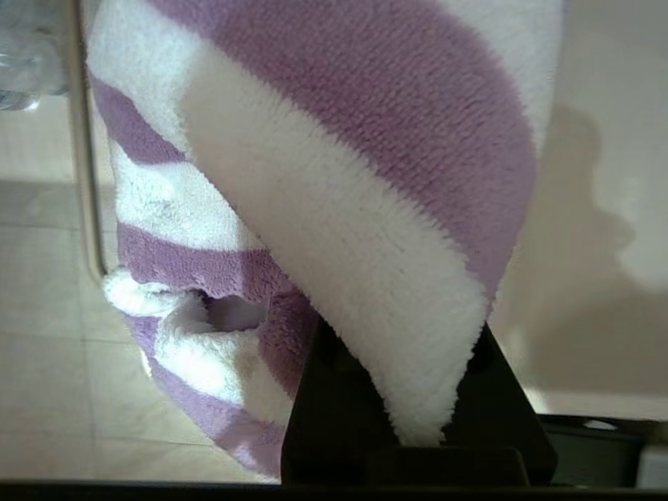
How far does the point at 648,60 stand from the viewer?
316mm

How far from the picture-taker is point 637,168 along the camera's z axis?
0.33m

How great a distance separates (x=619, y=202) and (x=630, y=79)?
88mm

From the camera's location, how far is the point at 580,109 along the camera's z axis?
12.42 inches

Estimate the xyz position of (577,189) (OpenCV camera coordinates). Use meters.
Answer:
(0.177, -0.044, 0.324)

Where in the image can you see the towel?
(348, 174)

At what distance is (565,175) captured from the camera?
0.32 m

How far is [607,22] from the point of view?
1.003 ft

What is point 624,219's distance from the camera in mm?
333

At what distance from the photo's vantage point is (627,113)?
12.70 inches

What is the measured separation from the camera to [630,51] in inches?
12.33

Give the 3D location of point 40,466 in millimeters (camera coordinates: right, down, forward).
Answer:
(-958, 706, 1481)
